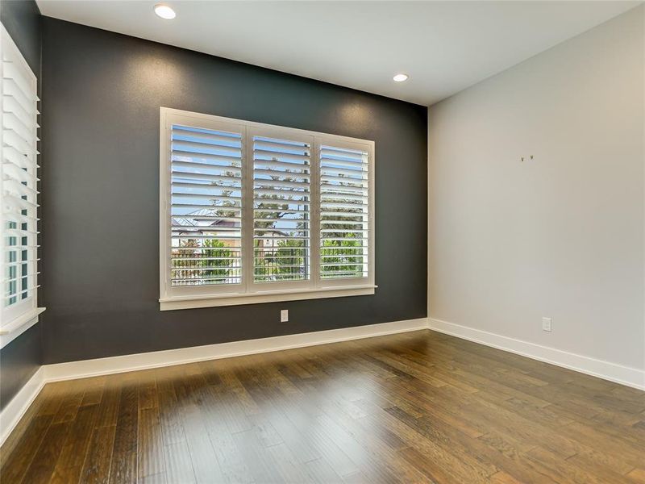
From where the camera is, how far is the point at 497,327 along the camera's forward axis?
152 inches

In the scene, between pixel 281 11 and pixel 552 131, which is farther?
pixel 552 131

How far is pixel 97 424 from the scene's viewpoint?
86.7 inches

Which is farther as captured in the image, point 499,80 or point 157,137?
point 499,80

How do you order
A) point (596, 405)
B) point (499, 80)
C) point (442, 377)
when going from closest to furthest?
point (596, 405)
point (442, 377)
point (499, 80)

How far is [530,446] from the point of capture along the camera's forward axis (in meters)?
1.97

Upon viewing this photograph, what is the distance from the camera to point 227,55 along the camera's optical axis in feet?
11.4

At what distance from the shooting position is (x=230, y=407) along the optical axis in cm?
243

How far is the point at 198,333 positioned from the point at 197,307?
25 centimetres

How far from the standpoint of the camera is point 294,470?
1766 millimetres

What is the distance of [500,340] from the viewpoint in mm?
3828

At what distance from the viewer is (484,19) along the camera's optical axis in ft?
9.44

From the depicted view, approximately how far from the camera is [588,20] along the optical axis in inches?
115

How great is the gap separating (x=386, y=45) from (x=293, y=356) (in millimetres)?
3033

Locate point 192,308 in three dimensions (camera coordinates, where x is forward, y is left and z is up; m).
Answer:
(3.34, 1.21, -0.62)

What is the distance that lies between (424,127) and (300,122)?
1.82 metres

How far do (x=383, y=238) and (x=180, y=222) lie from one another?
2351mm

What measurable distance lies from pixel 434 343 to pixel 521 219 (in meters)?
1.60

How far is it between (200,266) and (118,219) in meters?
0.79

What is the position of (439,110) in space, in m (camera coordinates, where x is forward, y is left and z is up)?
(4.60, -1.49, 1.68)

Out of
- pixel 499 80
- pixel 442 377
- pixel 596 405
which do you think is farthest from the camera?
pixel 499 80

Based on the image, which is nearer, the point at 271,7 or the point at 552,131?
the point at 271,7

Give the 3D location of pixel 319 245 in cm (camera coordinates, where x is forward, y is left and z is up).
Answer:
(399, 3, -4)
